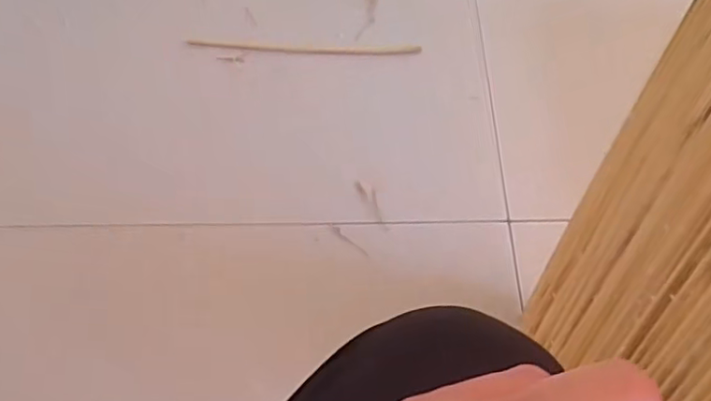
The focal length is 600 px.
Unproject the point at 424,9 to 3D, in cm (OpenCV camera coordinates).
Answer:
(10.1, -27.9, 88.3)

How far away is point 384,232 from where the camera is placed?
74.9 cm

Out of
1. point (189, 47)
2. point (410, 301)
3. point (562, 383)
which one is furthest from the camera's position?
point (189, 47)

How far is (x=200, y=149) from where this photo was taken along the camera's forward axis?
75.6 centimetres

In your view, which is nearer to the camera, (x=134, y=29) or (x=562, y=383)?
(x=562, y=383)

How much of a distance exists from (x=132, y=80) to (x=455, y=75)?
1.449 ft

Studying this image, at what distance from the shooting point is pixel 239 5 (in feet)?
2.98

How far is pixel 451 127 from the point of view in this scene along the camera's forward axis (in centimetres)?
82.1

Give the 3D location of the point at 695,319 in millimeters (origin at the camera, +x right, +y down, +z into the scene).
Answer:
(162, 57, 288)

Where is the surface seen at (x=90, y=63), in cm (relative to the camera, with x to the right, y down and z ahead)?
(-36.6, -18.9, 83.2)

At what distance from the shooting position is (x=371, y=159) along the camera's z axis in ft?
2.60

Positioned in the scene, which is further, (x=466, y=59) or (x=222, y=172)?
(x=466, y=59)

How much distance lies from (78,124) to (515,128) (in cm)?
56.4

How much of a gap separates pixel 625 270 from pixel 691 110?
0.366 ft

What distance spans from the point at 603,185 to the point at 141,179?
512 mm

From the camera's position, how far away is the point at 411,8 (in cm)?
88.7

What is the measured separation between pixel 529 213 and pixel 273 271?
33.0 centimetres

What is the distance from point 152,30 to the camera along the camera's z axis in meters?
0.88

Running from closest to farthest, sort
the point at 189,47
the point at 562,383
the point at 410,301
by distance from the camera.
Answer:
the point at 562,383
the point at 410,301
the point at 189,47

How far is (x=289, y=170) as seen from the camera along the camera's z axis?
2.522 feet

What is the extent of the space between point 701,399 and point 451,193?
53.2cm

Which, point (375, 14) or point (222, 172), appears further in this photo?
point (375, 14)

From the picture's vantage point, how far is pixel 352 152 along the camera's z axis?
78.9 centimetres
